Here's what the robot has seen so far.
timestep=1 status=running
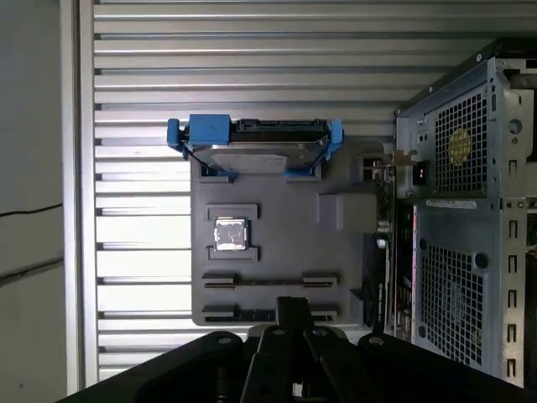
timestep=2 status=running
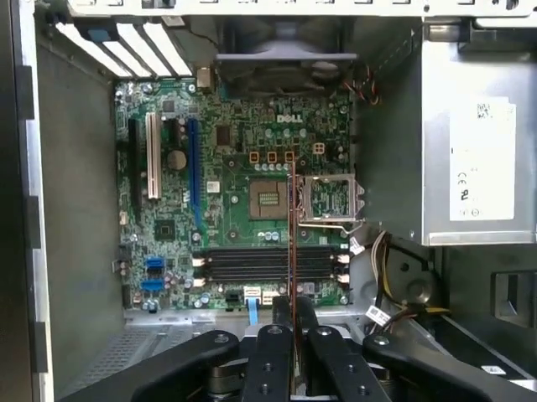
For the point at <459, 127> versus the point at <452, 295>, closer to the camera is the point at <459, 127>.
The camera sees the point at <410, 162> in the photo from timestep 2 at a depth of 0.22 m.
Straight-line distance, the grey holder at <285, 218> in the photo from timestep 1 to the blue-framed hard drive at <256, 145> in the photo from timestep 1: 0.16 m.
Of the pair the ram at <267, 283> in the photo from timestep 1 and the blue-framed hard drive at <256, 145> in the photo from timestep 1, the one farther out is the ram.
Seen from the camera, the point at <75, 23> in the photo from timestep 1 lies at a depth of 0.38 m.
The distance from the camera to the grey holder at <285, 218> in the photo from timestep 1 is 0.37 m.
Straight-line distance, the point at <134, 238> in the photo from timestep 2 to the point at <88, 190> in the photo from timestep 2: 0.07 m.
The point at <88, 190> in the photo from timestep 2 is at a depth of 0.30 m.
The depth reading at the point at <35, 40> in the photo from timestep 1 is 1.18 m.
